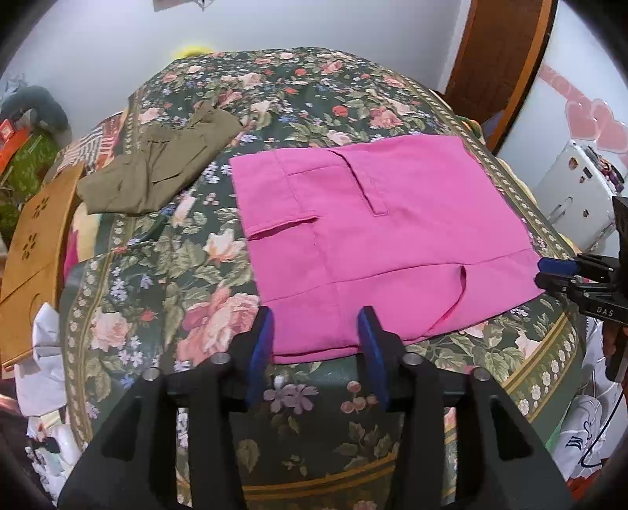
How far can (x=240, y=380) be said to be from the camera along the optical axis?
70 mm

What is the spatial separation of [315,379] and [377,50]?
203.3 cm

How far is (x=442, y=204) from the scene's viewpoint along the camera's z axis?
215 mm

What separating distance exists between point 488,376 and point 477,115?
239.1 centimetres

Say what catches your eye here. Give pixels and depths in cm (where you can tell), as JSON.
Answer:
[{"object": "floral bedspread", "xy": [188, 283], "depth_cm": 16.0}, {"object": "wooden board", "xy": [35, 251]}, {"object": "pink pants", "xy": [377, 239], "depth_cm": 16.1}, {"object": "white appliance", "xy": [577, 204]}]

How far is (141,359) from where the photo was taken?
17.8 cm

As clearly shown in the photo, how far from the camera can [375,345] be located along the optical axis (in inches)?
3.48

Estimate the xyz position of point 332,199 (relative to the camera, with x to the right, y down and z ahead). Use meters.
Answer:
(0.013, -0.040, 0.180)

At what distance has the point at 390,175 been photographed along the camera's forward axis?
22.6cm

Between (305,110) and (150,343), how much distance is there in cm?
36.7

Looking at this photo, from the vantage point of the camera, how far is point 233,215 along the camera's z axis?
0.20 meters

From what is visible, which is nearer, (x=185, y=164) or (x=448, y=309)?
(x=448, y=309)

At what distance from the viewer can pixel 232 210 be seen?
0.672ft

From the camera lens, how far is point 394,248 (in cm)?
15.8

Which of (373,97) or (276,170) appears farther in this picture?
(373,97)

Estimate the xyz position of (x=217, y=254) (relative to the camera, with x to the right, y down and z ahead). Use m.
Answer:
(-0.075, 0.001, 0.176)

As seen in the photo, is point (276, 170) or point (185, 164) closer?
point (276, 170)

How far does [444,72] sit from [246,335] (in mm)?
2674
